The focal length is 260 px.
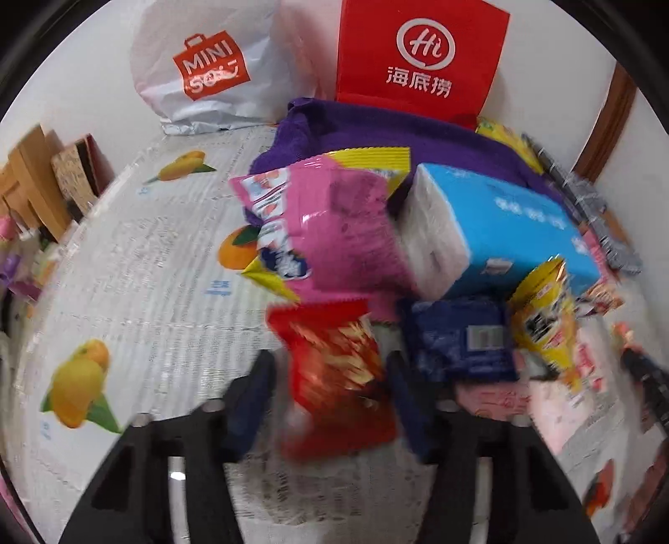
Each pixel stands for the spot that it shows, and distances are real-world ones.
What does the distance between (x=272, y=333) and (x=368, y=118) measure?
0.310m

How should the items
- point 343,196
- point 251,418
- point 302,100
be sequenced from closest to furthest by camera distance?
point 251,418, point 343,196, point 302,100

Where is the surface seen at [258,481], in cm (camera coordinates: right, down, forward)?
(-3.1, 8.1, 8.4)

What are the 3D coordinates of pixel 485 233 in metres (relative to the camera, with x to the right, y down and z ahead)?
(0.075, -0.028, 0.105)

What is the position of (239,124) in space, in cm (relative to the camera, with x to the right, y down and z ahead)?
(-12.7, -23.3, 29.0)

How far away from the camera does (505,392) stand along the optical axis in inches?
3.72

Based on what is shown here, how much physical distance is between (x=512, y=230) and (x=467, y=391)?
0.086 metres

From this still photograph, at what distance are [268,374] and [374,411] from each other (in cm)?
4.7

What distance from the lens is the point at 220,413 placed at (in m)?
0.071

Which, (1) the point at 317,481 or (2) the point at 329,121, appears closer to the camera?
(1) the point at 317,481

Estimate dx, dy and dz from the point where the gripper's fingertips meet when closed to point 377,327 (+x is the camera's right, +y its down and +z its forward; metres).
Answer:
(0.026, -0.015, 0.006)

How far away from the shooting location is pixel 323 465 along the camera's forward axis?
9.1 centimetres

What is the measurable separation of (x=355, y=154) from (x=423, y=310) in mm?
89

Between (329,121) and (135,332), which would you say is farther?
(329,121)

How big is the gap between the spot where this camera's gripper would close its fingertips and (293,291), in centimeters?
4.0

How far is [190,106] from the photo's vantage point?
242mm

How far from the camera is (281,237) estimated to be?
0.114 metres

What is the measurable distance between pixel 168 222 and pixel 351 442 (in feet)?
0.658

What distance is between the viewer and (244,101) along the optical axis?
10.04 inches

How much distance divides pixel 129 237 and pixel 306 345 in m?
0.181

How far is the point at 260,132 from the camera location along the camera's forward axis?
0.274 m

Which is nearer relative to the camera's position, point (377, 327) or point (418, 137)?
point (377, 327)

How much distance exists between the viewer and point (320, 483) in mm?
86

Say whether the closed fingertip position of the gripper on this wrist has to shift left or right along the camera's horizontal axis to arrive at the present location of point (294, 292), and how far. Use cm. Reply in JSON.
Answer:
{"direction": "left", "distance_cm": 1.8}

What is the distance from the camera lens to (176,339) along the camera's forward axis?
4.82 inches

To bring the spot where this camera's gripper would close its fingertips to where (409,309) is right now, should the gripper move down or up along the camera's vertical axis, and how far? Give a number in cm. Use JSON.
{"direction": "up", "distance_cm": 2.6}

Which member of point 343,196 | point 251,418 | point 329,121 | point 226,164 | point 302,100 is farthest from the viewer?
point 329,121
